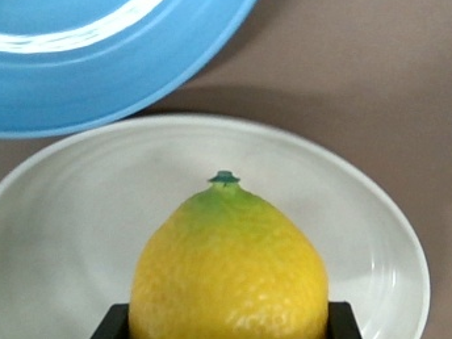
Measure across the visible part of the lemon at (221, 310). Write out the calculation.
Actual size ≈ 5.4 cm
Opposite edges: (130, 310), (326, 310)
Size in pixels = 326 − 130 = 196 px
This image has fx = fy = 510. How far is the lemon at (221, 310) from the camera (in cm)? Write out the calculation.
Distance = focal length × actual size ÷ size in pixels = 510 × 5.4 ÷ 196 = 14.1 cm
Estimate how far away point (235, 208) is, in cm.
15.1
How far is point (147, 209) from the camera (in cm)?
20.8
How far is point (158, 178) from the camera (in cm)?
20.0
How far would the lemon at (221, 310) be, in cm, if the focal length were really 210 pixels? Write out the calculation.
Distance = focal length × actual size ÷ size in pixels = 210 × 5.4 ÷ 196 = 5.8 cm
